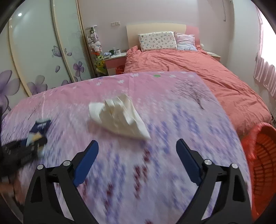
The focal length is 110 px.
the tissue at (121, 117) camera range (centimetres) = 16
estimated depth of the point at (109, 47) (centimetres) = 183
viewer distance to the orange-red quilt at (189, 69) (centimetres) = 98
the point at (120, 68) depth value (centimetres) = 178
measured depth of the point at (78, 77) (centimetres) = 158
